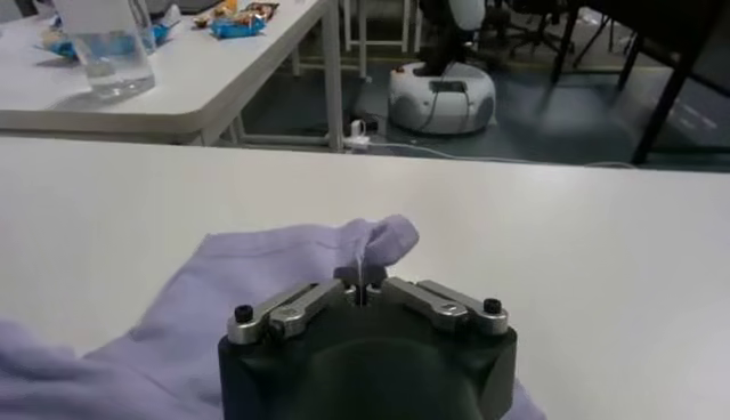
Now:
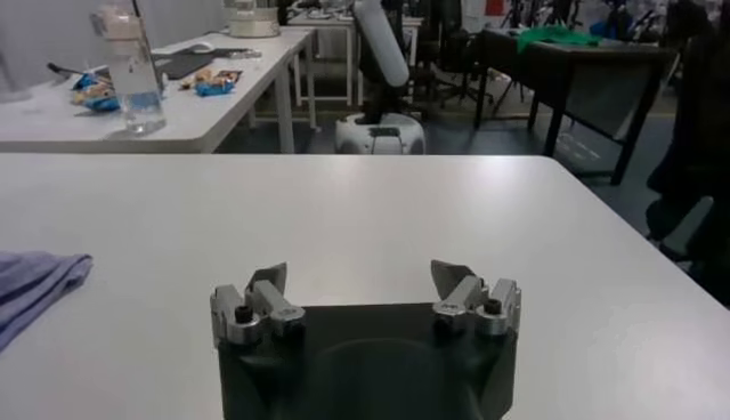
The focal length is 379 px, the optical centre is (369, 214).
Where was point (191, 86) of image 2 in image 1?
[207, 23]
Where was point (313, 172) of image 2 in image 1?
[384, 204]
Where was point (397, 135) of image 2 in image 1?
[463, 91]
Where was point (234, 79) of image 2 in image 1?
[266, 15]
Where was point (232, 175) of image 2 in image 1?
[230, 202]
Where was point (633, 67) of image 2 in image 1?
out of view
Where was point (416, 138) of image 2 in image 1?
[486, 95]
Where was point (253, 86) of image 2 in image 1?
[288, 29]
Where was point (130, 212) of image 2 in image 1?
[1, 303]
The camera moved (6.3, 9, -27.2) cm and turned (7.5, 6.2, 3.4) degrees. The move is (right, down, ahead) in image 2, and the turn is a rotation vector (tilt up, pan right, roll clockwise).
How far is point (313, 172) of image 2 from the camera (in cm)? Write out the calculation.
Match in image 1: (384, 204)
Lens distortion: small
Corrected for the turn = (384, 204) rotated by (-7.5, -6.2, -3.4) degrees = (344, 254)
Shift in y = 254 − 172 = 82 px
Pixels from centre = 254 − 214 = 40 px
Depth = (focal length × move down − pixels from centre × move ahead) / shift = (379 × 9 − 40 × (-27.2)) / 82 = (3411 − (-1088)) / 82 = 4499 / 82 = 54.9 cm
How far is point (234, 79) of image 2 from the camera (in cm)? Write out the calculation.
Match in image 1: (266, 15)
Lens distortion: small
Corrected for the turn = (266, 15) rotated by (-7.5, -6.2, -3.4) degrees = (218, 76)
Shift in x = 218 − 234 = -16 px
Pixels from centre = 218 − 369 = -151 px
Depth = (focal length × move right − pixels from centre × move ahead) / shift = (379 × 6.3 − (-151) × (-27.2)) / (-16) = (2387.7 − 4107.2) / (-16) = -1719.5 / (-16) = 107.5 cm
